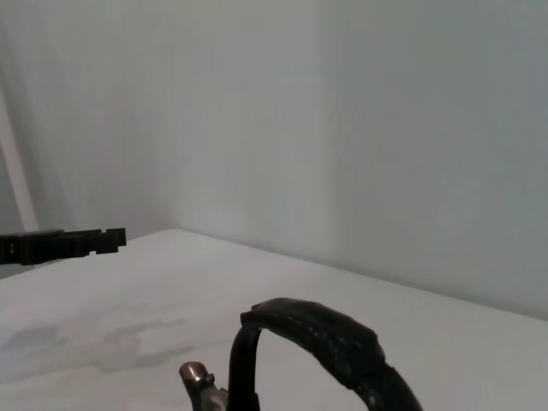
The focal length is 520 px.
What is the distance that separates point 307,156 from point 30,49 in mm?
825

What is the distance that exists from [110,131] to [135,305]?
1.639 ft

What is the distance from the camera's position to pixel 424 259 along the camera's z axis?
559 millimetres

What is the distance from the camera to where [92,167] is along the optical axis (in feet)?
3.66

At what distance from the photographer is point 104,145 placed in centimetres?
104.4

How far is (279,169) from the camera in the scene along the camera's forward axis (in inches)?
27.05

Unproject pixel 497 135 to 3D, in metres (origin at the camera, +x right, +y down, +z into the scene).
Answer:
(0.192, -0.063, 0.462)

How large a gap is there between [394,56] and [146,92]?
1.622ft

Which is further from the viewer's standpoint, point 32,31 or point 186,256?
point 32,31

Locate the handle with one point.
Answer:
[330, 341]

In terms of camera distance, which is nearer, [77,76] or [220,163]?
[220,163]

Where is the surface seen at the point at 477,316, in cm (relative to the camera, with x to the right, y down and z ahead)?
(17.9, 9.9, 47.4)

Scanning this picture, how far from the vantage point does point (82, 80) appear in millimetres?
1024

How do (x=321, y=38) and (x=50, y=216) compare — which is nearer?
(x=321, y=38)

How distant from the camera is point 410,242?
56.7 centimetres

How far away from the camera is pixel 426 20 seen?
47.6 cm

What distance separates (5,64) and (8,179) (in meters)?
0.28

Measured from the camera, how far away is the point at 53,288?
2.344 ft
